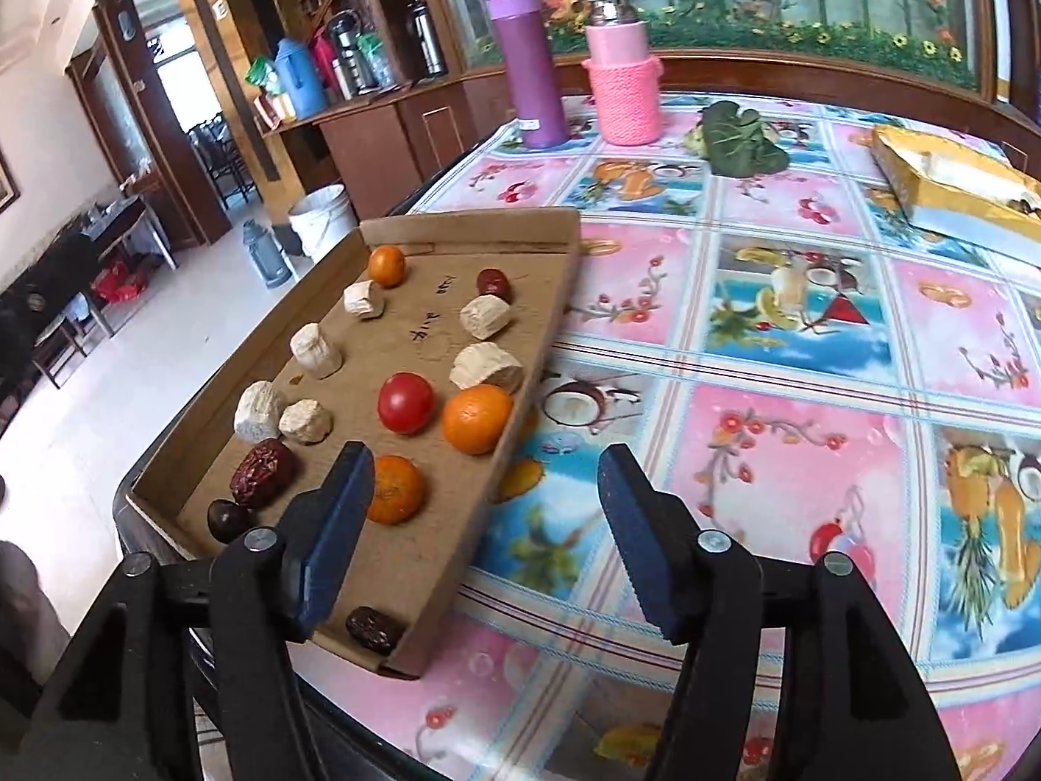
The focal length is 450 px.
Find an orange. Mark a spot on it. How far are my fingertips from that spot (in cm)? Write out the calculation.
Where the fingertips would meet: pixel (488, 456), depth ≈ 12.9 cm
Orange: pixel (476, 416), depth ≈ 19.9 cm
Ahead = object depth - fingertip depth = 19.9 - 12.9 = 7.0 cm
Right of the fingertips ≈ -0.5 cm
Down from the fingertips ≈ 0.1 cm
Straight-line distance = √(ahead² + right² + down²) = √(7.0² + (-0.5)² + 0.1²) = 7.0 cm
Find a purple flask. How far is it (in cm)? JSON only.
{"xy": [513, 1], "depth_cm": 41.3}
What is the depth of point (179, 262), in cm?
319.3
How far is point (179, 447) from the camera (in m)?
0.238
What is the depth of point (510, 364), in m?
0.225
